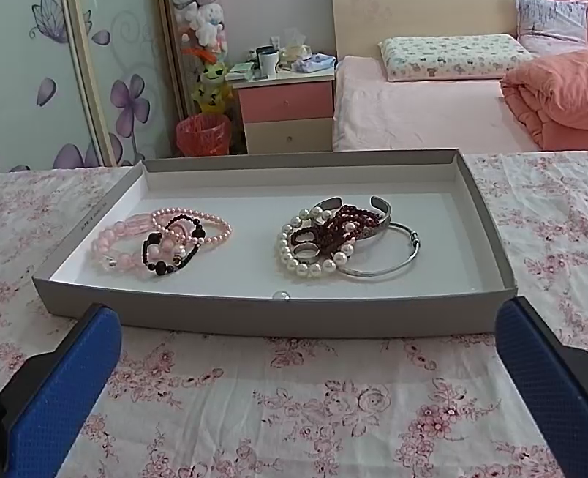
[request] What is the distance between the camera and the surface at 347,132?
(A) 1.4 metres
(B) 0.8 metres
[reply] (A)
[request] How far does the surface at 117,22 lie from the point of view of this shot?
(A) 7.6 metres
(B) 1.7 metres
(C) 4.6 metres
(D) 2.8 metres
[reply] (B)
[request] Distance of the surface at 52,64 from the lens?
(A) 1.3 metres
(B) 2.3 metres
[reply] (A)
